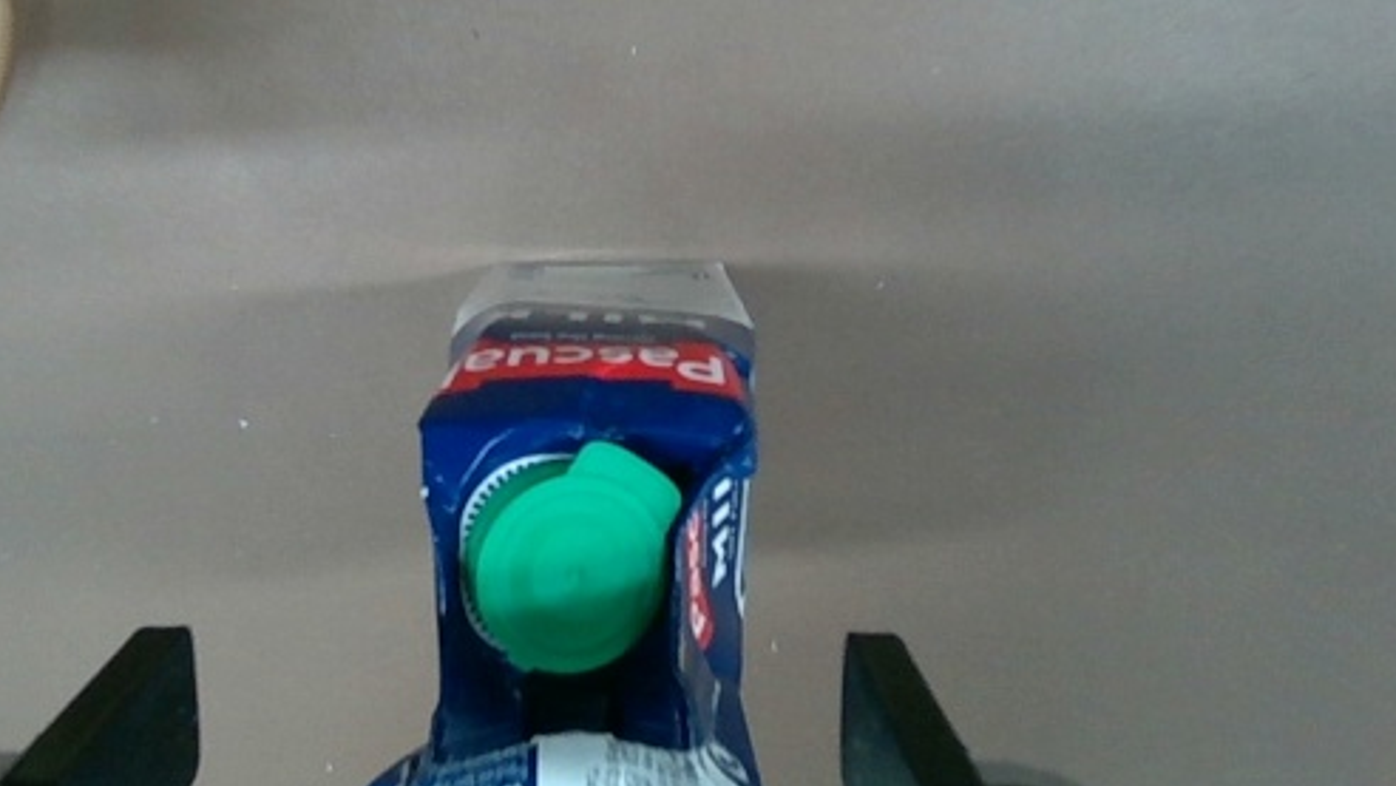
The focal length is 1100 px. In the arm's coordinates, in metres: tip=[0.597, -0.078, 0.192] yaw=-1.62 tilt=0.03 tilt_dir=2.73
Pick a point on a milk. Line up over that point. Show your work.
Milk: pixel (585, 583)
Where the gripper would land: (521, 676)
Error right in the picture: about 0.010 m
Error up in the picture: about 0.017 m
Picture right, in the arm's axes = (cos(yaw), sin(yaw)) = (cos(-1.62), sin(-1.62)) = (-0.049, -0.999)
Picture up, in the arm's axes = (-sin(yaw), cos(yaw)) = (0.999, -0.049)
Move = error right * picture right + error up * picture up = 0.010 * (-0.049, -0.999) + 0.017 * (0.999, -0.049) = (0.016, -0.011) m
New position = tip + move = (0.597, -0.078) + (0.016, -0.011) = (0.613, -0.089) m
Length of the move = sqrt(0.016^2 + (-0.011)^2) = 0.019 m
Already lined up (within 0.02 m)? 0.019 < 0.02, so yes
